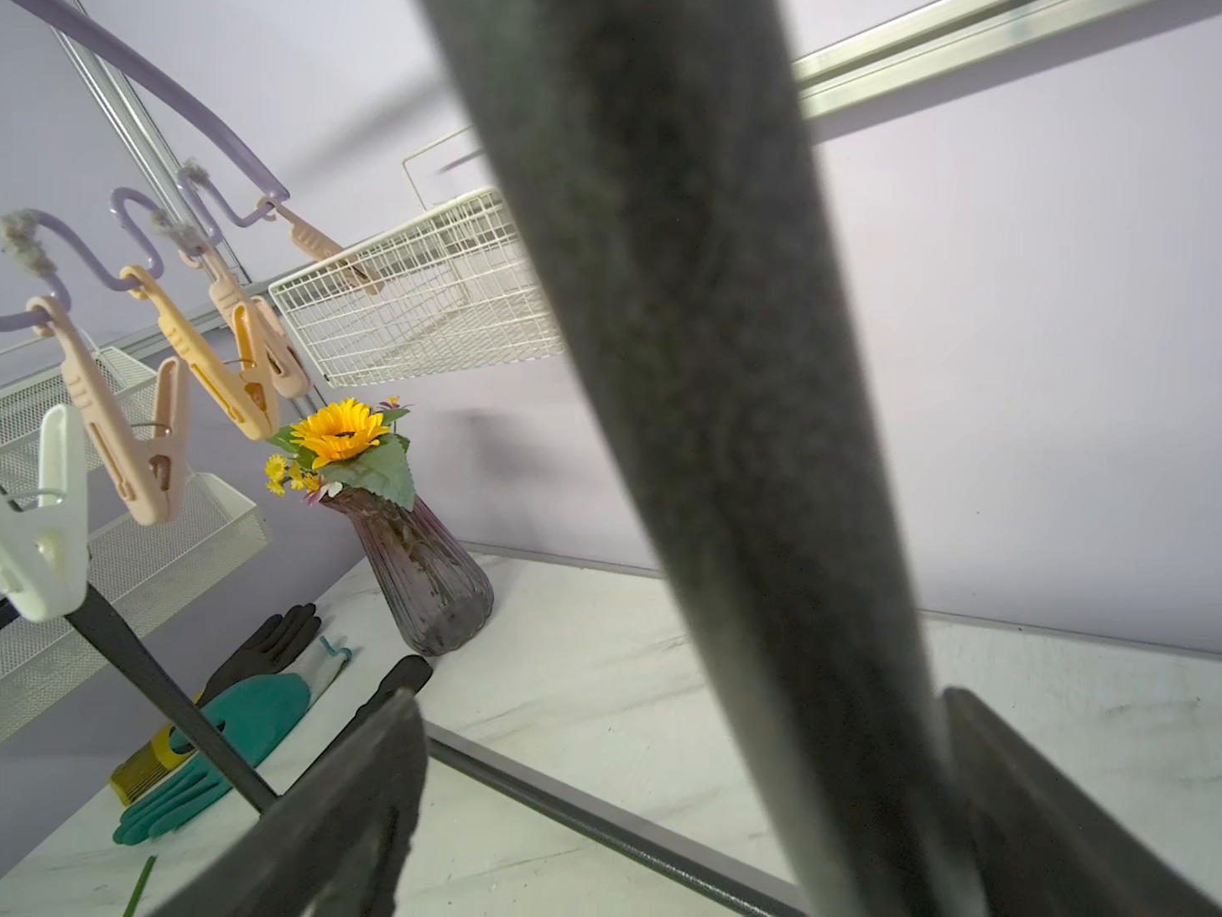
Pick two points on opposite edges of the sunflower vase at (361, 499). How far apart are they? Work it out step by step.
Real span ≈ 27.3 cm
Edge pixels: (319, 413), (437, 654)
Span in pixels = sqrt((437 - 319)^2 + (654 - 413)^2) = 268 px
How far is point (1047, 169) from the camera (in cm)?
30.0
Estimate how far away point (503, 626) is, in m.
0.632
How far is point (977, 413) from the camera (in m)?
0.382
